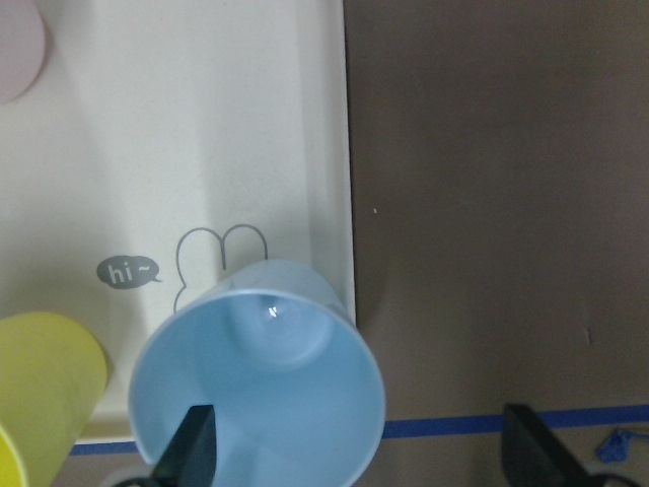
Would you say the yellow cup @ (x=53, y=362) is left or right of the gripper?

Left

What do the fingertips have to move, sideways, up/down and forward/back, to reach the light blue cup @ (x=269, y=349)? Measure in centimeters.

3.9cm to the left, 0.4cm up, 5.6cm forward

How much distance separates the camera from the yellow cup @ (x=53, y=362)? Measure in centimeters.

18.5cm

